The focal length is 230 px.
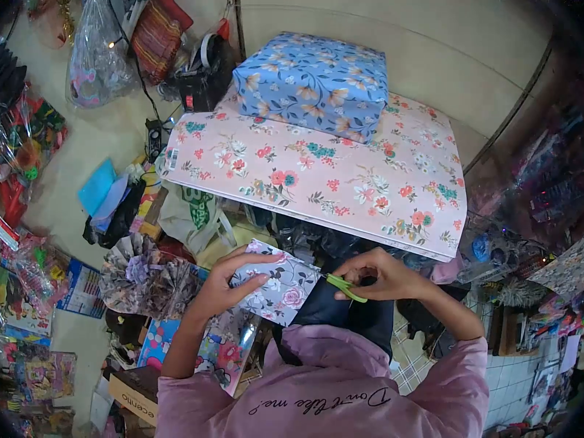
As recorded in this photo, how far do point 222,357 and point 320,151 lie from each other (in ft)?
2.070

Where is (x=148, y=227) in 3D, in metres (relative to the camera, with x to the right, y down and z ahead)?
(-0.519, 0.030, 0.692)

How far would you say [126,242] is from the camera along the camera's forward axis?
413 mm

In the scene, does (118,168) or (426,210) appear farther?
(118,168)

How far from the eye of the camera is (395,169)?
296mm

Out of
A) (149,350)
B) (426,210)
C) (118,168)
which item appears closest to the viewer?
(426,210)

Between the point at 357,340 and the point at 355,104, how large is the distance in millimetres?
493

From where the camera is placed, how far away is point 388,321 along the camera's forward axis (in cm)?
57.9

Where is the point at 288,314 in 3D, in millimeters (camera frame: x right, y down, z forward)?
(-4, 140, 307)

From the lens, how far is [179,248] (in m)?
0.866

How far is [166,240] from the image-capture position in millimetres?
838

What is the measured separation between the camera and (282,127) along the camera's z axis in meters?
0.321

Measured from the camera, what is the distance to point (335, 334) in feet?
1.539

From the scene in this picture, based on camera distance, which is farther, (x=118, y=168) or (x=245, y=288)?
(x=118, y=168)

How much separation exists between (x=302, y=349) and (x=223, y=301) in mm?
244

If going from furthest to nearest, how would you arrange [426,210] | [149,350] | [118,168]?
[118,168] → [149,350] → [426,210]

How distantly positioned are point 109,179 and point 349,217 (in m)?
0.948

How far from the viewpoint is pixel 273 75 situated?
252 millimetres

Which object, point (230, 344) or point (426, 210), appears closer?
point (426, 210)

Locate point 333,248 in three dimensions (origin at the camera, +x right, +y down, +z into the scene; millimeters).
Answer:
(112, 81, 599)

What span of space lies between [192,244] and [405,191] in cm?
69.1

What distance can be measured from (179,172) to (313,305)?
0.425m

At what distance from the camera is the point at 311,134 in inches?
12.45
